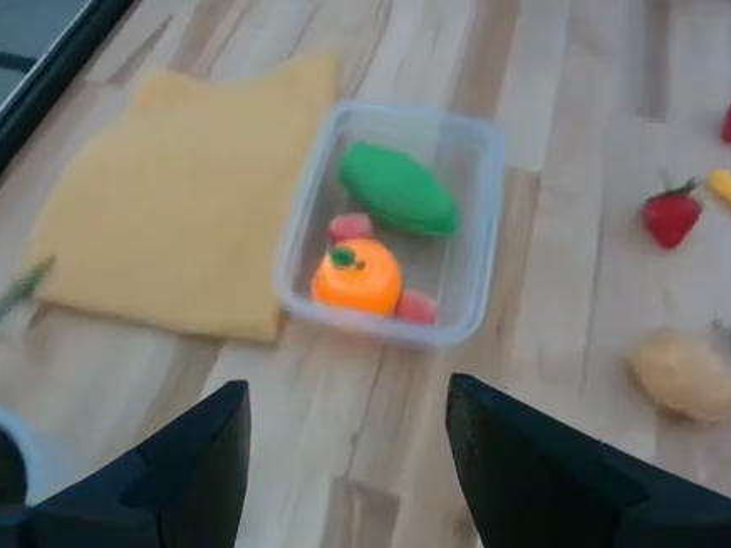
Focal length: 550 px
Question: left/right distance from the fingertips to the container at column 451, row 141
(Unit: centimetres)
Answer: 9.9 centimetres to the right

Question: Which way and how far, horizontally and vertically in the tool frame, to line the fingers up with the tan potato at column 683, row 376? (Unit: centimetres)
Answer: 20.3 centimetres to the right / 8.1 centimetres down

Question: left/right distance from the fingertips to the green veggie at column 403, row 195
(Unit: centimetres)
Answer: 5.9 centimetres to the right

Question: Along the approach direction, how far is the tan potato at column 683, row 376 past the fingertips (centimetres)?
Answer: 17.0 centimetres

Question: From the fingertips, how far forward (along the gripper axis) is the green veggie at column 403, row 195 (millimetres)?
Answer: 262 millimetres

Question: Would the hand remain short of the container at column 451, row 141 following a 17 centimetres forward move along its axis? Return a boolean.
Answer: true

